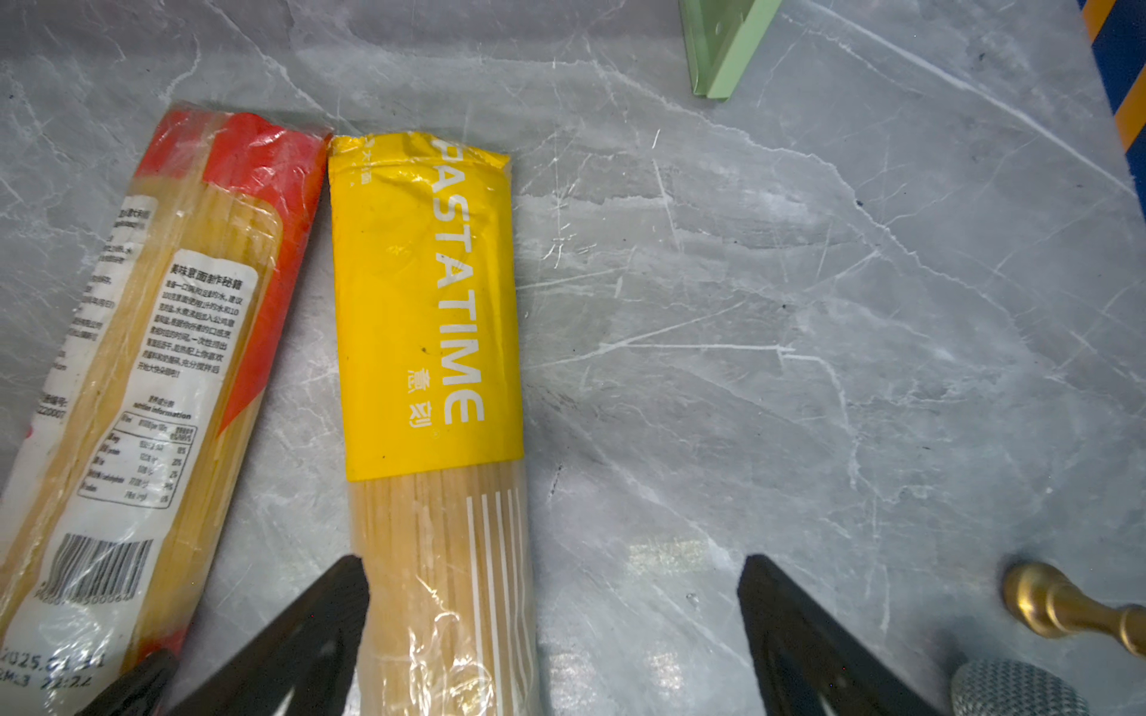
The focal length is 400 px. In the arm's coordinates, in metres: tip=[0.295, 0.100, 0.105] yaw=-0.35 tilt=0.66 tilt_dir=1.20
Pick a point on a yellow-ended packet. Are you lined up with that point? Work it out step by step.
Yellow-ended packet: at (434, 342)
Going straight down, the gripper lands at: (550, 502)
Error right in the picture ≈ -0.047 m
Error up in the picture ≈ 0.064 m
Picture right, in the arm's axes = (cos(yaw), sin(yaw)) = (cos(-0.35), sin(-0.35)) = (0.939, -0.343)
Picture up, in the arm's axes = (-sin(yaw), cos(yaw)) = (0.343, 0.939)
Move = error right × picture right + error up × picture up = -0.047 × (0.939, -0.343) + 0.064 × (0.343, 0.939) = (-0.022, 0.076) m
Target = tip + move = (0.295, 0.100) + (-0.022, 0.076) = (0.273, 0.176) m
Length of the move = √((-0.022)² + 0.076²) = 0.079 m
Lined up (within 0.02 m)? 0.079 ≥ 0.02, so no
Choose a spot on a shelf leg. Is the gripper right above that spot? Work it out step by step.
Shelf leg: at (723, 50)
Going straight down, the gripper lands at: (550, 502)
Error right in the picture ≈ 0.083 m
Error up in the picture ≈ 0.196 m
Picture right, in the arm's axes = (cos(yaw), sin(yaw)) = (cos(-0.35), sin(-0.35)) = (0.939, -0.343)
Picture up, in the arm's axes = (-sin(yaw), cos(yaw)) = (0.343, 0.939)
Move = error right × picture right + error up × picture up = 0.083 × (0.939, -0.343) + 0.196 × (0.343, 0.939) = (0.145, 0.156) m
Target = tip + move = (0.295, 0.100) + (0.145, 0.156) = (0.440, 0.256) m
Length of the move = √(0.145² + 0.156²) = 0.213 m
Lined up (within 0.02 m)? 0.213 ≥ 0.02, so no
